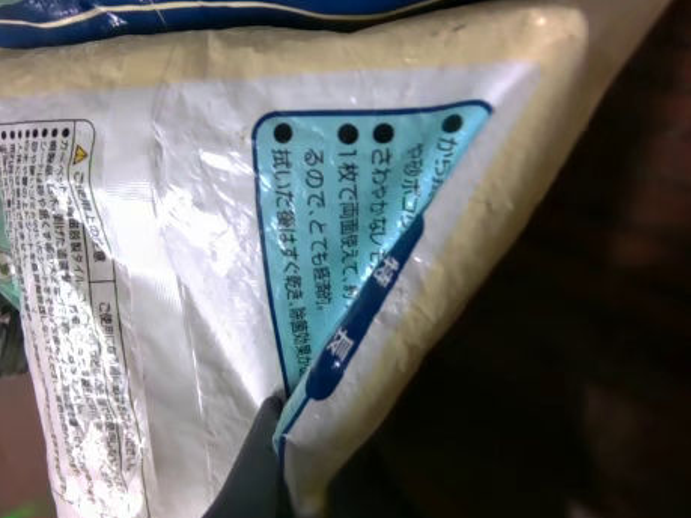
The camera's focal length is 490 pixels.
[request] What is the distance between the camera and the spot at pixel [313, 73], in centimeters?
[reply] It's 8.4 cm away.
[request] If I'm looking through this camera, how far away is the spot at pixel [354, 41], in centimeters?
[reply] That's 8.1 cm.
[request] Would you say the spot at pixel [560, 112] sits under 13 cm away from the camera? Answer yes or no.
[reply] yes
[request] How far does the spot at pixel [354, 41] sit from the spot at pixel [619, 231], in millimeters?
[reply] Estimated: 51 mm.
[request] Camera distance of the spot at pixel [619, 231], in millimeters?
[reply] It's about 77 mm away.
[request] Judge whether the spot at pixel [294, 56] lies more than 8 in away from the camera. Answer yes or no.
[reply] no
